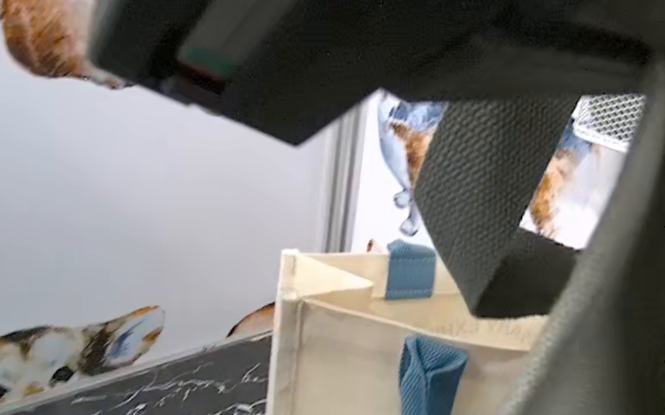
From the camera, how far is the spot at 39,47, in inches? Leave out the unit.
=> 24.3
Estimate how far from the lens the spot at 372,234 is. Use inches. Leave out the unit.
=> 34.1
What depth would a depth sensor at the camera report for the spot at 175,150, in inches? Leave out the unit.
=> 28.4
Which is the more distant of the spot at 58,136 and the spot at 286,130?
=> spot at 58,136
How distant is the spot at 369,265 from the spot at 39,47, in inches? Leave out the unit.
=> 15.0
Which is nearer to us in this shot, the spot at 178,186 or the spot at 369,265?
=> spot at 369,265
